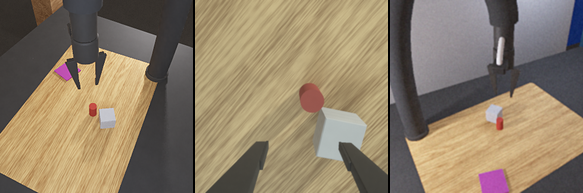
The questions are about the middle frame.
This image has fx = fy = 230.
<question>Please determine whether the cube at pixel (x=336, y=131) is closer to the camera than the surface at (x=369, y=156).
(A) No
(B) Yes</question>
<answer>B</answer>
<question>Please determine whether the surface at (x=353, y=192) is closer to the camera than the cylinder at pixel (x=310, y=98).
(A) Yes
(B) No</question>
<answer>B</answer>
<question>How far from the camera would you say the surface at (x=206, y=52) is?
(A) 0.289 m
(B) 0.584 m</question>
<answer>A</answer>
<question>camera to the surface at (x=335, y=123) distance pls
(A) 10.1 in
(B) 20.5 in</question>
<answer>A</answer>
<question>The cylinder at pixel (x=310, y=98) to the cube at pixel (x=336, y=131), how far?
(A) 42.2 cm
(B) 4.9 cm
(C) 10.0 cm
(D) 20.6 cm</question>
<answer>B</answer>
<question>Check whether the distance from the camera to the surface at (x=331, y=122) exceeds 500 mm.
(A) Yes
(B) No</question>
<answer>B</answer>
